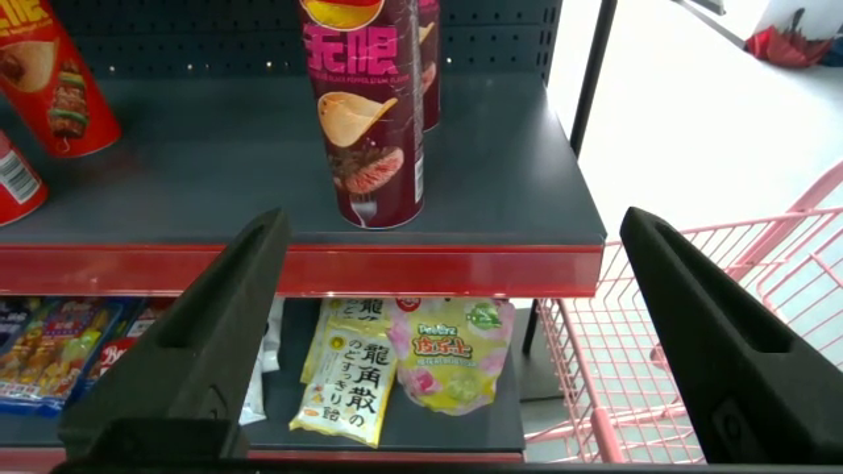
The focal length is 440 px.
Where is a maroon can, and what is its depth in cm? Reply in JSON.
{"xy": [361, 32], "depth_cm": 22.2}
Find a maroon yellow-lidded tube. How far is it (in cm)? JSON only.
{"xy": [48, 84], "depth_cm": 36.9}
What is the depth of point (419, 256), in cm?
30.7
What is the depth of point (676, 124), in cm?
228.2
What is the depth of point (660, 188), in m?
1.96
